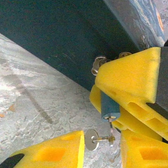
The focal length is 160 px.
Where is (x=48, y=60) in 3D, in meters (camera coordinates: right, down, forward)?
(-0.029, -0.020, 0.131)

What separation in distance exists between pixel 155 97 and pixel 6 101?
0.294ft

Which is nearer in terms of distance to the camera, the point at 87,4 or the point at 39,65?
the point at 87,4

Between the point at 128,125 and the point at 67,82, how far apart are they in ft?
0.243

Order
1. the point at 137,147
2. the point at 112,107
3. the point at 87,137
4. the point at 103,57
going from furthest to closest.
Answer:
the point at 87,137 > the point at 103,57 > the point at 112,107 > the point at 137,147

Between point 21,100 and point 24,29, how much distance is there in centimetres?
4.8

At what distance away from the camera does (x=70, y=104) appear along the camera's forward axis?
147 millimetres

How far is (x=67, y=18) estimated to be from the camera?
91 mm

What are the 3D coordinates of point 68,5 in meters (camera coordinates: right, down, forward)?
(-0.008, -0.043, 0.084)

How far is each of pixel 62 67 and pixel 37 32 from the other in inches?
1.56

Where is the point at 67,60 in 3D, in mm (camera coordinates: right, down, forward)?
(-13, -19, 128)

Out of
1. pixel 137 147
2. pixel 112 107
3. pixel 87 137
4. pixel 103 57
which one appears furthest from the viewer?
pixel 87 137

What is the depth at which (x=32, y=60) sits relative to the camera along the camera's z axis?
0.126 metres

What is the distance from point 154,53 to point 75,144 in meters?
0.059

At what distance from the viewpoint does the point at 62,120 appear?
0.444ft

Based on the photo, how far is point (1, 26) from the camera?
10.5cm

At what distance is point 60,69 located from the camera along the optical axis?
14.2cm

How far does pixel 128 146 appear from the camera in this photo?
0.070m

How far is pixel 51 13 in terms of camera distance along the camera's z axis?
0.091 m

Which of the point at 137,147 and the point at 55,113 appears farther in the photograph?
the point at 55,113

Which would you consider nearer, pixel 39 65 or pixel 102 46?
pixel 102 46

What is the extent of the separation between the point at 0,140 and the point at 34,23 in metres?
0.074

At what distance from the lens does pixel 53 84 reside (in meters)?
0.137
